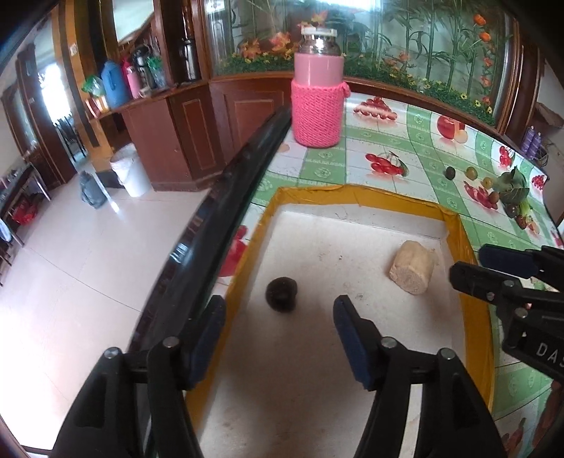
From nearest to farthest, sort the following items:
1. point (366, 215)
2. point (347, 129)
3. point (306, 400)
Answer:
point (306, 400)
point (366, 215)
point (347, 129)

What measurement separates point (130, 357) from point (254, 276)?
0.11 metres

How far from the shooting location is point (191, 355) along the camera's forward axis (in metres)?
0.07

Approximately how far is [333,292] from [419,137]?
39.0 cm

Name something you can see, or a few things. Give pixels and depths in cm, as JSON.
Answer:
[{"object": "tray", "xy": [352, 197], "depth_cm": 18.2}, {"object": "dark fruit", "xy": [281, 293], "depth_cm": 14.8}]

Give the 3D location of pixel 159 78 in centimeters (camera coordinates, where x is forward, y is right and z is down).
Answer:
(89.1, -72.9, -101.1)

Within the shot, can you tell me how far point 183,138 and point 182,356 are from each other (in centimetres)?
132.1

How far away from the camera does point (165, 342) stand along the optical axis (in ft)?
0.23

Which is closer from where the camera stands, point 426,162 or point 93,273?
point 426,162

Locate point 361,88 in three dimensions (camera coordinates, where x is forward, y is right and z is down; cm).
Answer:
(78.4, 39.3, -73.2)

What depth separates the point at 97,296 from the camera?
0.93 meters

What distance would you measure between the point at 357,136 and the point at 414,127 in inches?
6.04

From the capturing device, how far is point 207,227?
201 millimetres

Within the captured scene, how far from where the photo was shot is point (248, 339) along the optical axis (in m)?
0.14

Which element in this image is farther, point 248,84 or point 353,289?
point 248,84

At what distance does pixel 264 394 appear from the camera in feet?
0.40

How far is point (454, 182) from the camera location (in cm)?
25.8

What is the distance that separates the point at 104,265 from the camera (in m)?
1.06
